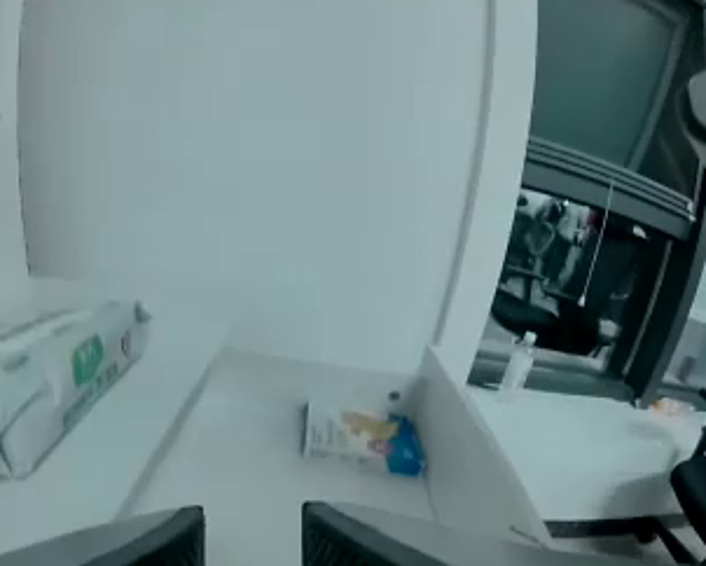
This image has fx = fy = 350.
How far off is the surface at (248, 480) from whoever took this picture (cm)? Roughly is fine. Say it as you would aloud.

Thirty centimetres.

How far off is the surface at (162, 265) from whoever took this picture (cm)? Roughly is fine. Say it as you would aloud.

Sixty-nine centimetres.

How far off is the surface at (379, 218) from whoever took this picture (cm)? Roughly is fine. Say it as you would aloud.

Seventy-three centimetres.

How far off is the surface at (10, 129) from whoever took this picture (cm)? Roughly is fine. Say it as you would aloud.

Thirty-two centimetres.

How far off is the surface at (407, 38) from whoever took this picture (cm)? Roughly is fine. Say it as you would aloud.

Sixty-five centimetres.

